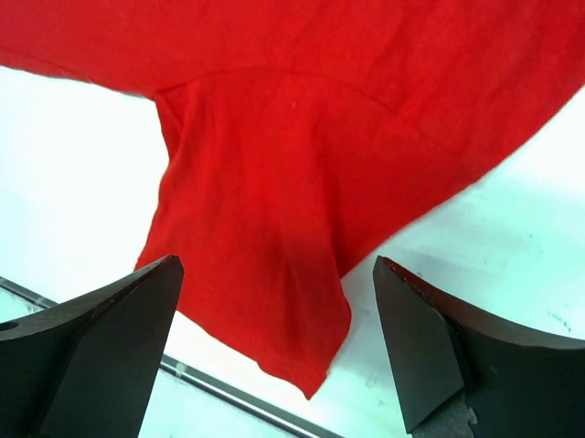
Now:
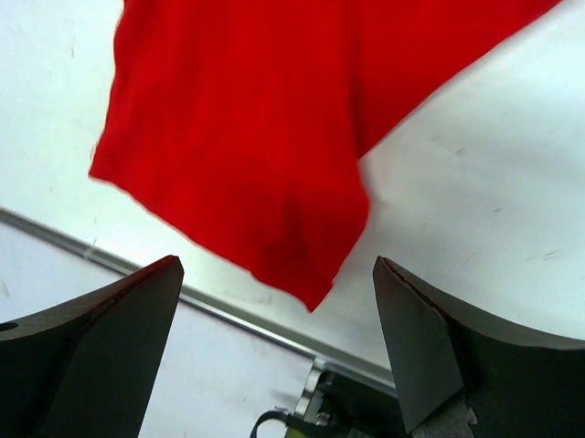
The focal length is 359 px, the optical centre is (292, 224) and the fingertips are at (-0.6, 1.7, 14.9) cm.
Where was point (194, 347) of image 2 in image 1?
[207, 428]
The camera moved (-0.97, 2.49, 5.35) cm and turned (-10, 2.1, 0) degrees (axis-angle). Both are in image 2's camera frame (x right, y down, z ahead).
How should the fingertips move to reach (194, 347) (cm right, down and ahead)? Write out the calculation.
Match in image 1: (207, 428)
Lens distortion: small
Corrected for the turn = (207, 428) rotated by (10, -2.1, 0) degrees = (200, 353)
Parallax in x = 200 - 194 = 6 px, too small to triangulate
Depth ≈ 27.2 cm
Right of the camera = (x - centre x) * depth / focal length = (194 - 292) * 27.2 / 359 = -7.4 cm
Down from the camera = (y - centre y) * depth / focal length = (347 - 224) * 27.2 / 359 = 9.3 cm
Offset = (right, down, depth) - fingertips = (-7.4, 9.3, 27.2) - (-0.6, 1.7, 14.9) = (-6.8, 7.6, 12.3) cm
Between the fingers? no
